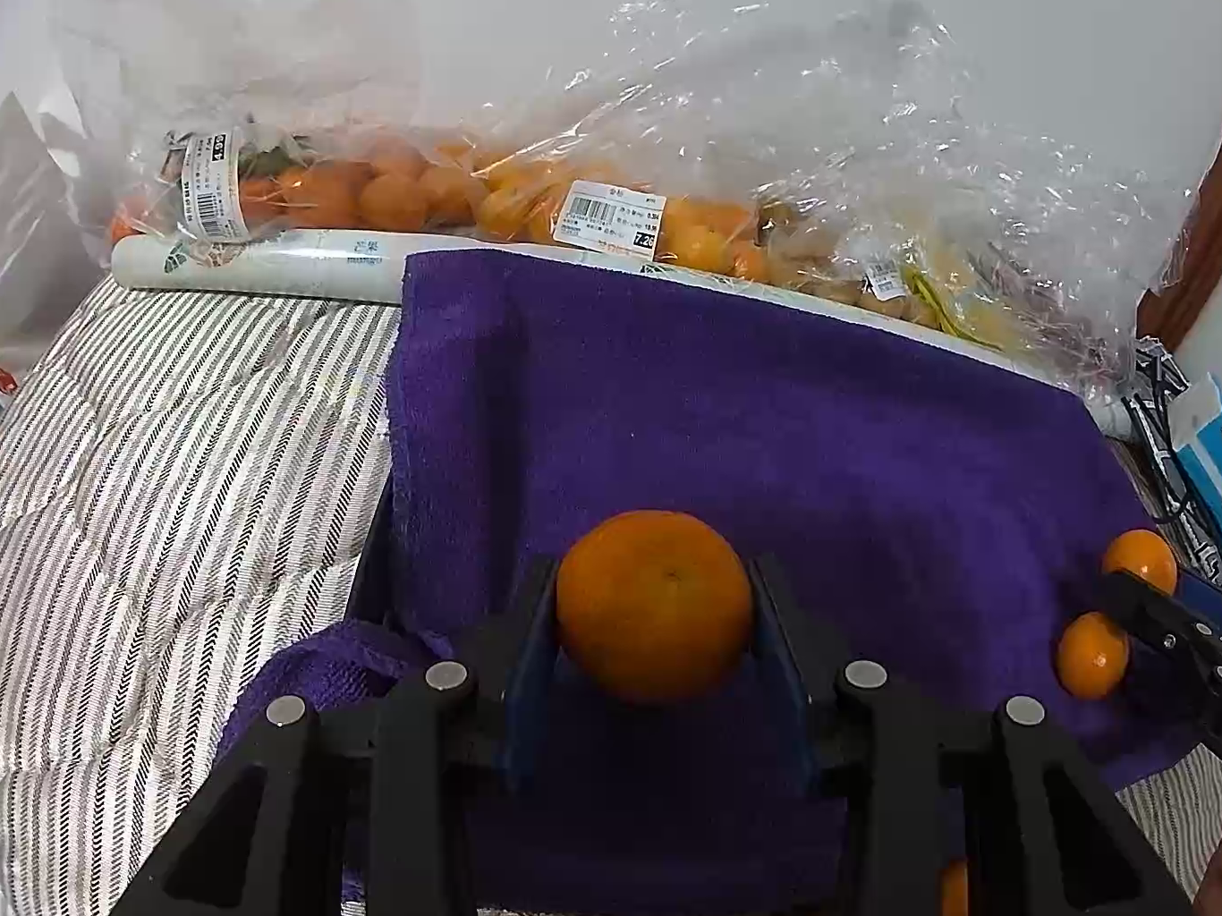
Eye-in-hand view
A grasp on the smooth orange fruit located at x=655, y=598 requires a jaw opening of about thirty-eight millimetres.
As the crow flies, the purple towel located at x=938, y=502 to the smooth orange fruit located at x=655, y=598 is one hundred sixty-seven millimetres.
